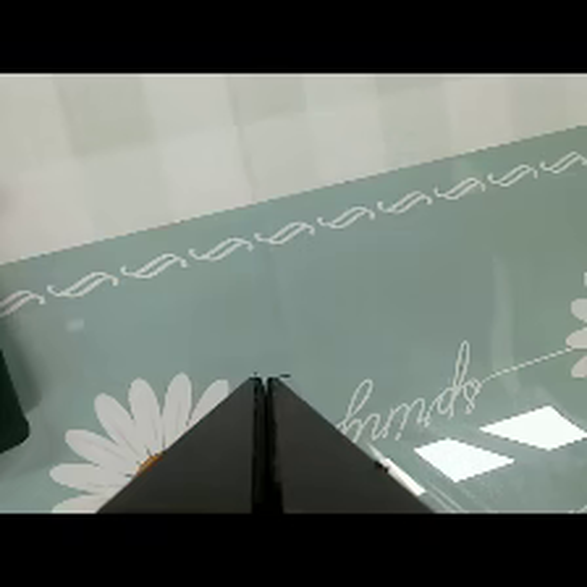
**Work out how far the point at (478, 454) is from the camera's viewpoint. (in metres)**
Maybe 0.385 metres.

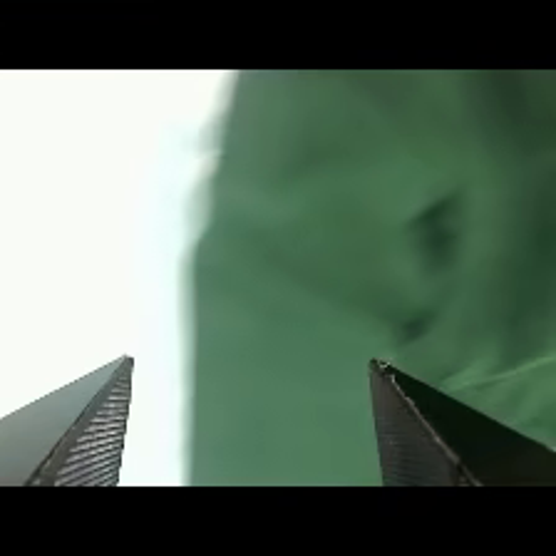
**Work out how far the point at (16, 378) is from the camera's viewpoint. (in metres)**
Maybe 0.261 metres.

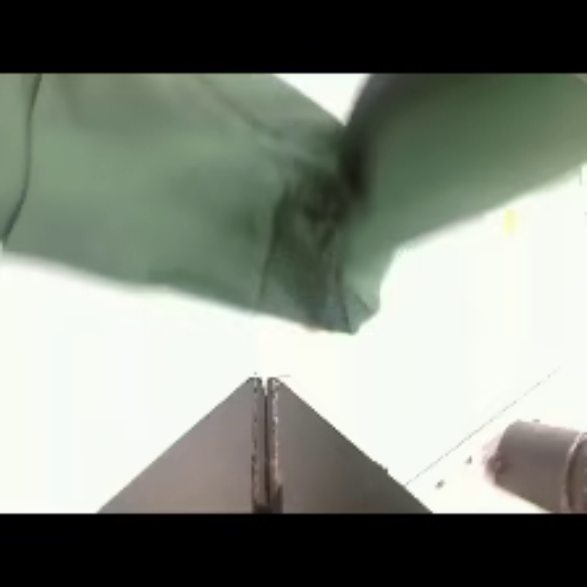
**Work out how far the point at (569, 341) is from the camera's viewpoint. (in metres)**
Maybe 0.760 metres.

